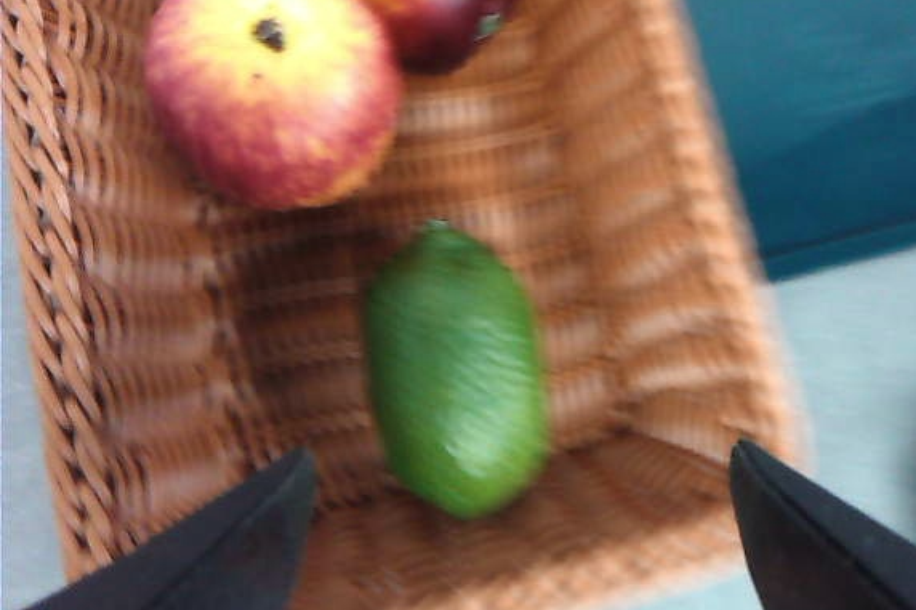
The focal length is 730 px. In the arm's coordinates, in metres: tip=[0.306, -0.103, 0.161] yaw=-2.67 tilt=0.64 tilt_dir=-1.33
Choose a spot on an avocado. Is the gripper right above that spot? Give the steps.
Avocado: at (457, 370)
Where the gripper would land: (480, 472)
Offset right in the image ≈ -0.008 m
Offset up in the image ≈ 0.026 m
Image right, in the arm's axes = (cos(yaw), sin(yaw)) = (cos(-2.67), sin(-2.67)) = (-0.891, -0.454)
Image up, in the arm's axes = (-sin(yaw), cos(yaw)) = (0.454, -0.891)
Move = offset right × image right + offset up × image up = -0.008 × (-0.891, -0.454) + 0.026 × (0.454, -0.891) = (0.019, -0.020) m
Target = tip + move = (0.306, -0.103) + (0.019, -0.020) = (0.325, -0.123) m
Distance to move = √(0.019² + (-0.020)²) = 0.028 m
Lined up (within 0.02 m)? 0.028 ≥ 0.02, so no
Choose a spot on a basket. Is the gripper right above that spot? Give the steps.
Basket: at (641, 292)
Where the gripper would land: (480, 472)
Offset right in the image ≈ 0.058 m
Offset up in the image ≈ 0.060 m
Image right, in the arm's axes = (cos(yaw), sin(yaw)) = (cos(-2.67), sin(-2.67)) = (-0.891, -0.454)
Image up, in the arm's axes = (-sin(yaw), cos(yaw)) = (0.454, -0.891)
Move = offset right × image right + offset up × image up = 0.058 × (-0.891, -0.454) + 0.060 × (0.454, -0.891) = (-0.024, -0.080) m
Target = tip + move = (0.306, -0.103) + (-0.024, -0.080) = (0.282, -0.183) m
Distance to move = √((-0.024)² + (-0.080)²) = 0.084 m
Lined up (within 0.02 m)? 0.084 ≥ 0.02, so no
